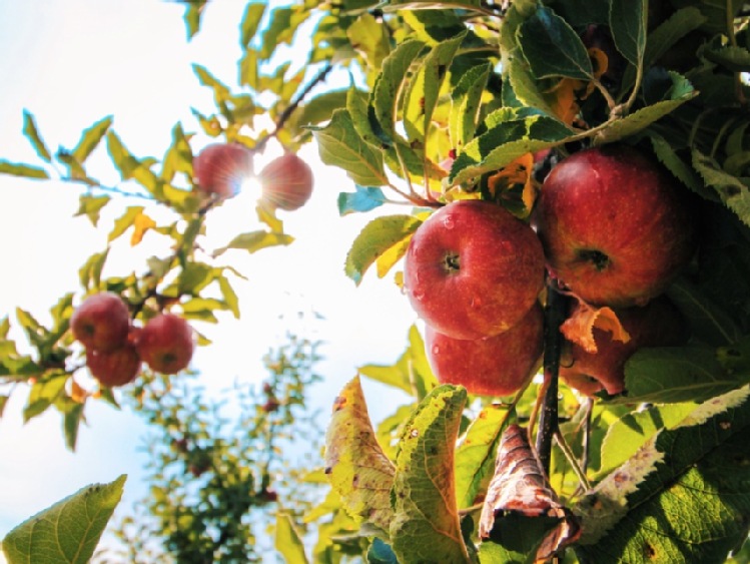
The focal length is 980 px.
- Depth estimate for the sunlit leaf at x=378, y=242, please.
[A] 20.0 inches
[B] 41.2 inches
[C] 9.7 inches
[D] 4.7 inches
- [A]
- Give the 3D distance separating the curled dry leaf at x=587, y=326 and the ripe red apple at x=615, y=225.
[A] 0.9 inches
[B] 1.9 inches
[C] 0.4 inches
[D] 3.9 inches
- [B]
- Distance of the sunlit leaf at x=378, y=242 relative to the yellowing leaf at x=357, y=460?
[A] 9.2 inches
[B] 5.3 inches
[C] 3.0 inches
[D] 16.0 inches
- [B]
- How far off is the ripe red apple at x=615, y=225 from whoever took this picture?
[A] 17.7 inches
[B] 10.0 inches
[C] 5.6 inches
- [A]
